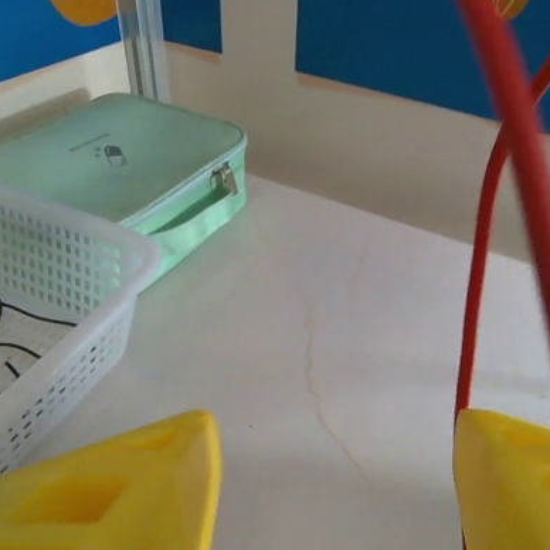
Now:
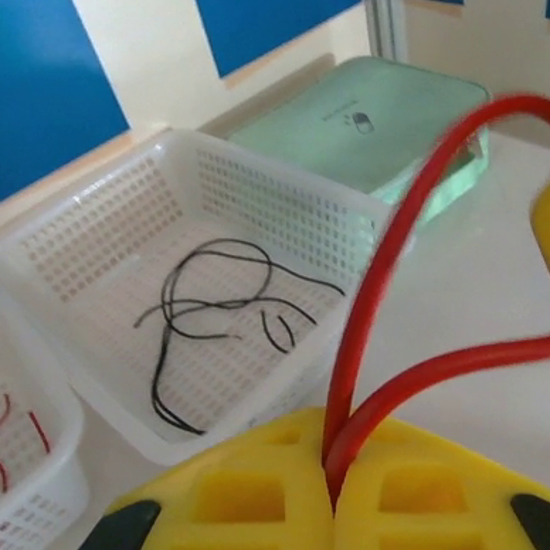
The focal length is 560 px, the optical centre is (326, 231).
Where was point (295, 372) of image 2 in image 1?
[10, 411]
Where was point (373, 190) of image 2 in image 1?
[121, 219]
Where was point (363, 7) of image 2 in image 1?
[122, 46]
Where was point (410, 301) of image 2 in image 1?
[162, 336]
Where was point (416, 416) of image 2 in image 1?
hidden
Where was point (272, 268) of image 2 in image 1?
[3, 310]
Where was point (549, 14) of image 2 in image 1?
[298, 68]
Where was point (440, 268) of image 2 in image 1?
[195, 302]
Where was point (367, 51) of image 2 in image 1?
[127, 90]
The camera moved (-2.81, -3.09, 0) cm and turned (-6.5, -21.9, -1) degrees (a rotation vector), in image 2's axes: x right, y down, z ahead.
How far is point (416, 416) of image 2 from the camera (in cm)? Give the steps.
In image 1: hidden, so can't triangulate
Depth by eye ≈ 43.7 cm
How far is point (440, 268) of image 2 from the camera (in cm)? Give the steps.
In image 1: (195, 302)
Lens distortion: small
With the camera's turn undone = (195, 302) rotated by (6.5, 21.9, 1) degrees = (412, 236)
Disparity in y = 236 - 268 = -32 px
Pixels from centre = 236 - 231 = 5 px
Depth = (focal length * move down - pixels from centre * move ahead) / disparity = (560 * (-3.09) - 5 * 0) / (-32) = (-1730.4 - 0) / (-32) = -1730.4 / (-32) = 54.1 cm
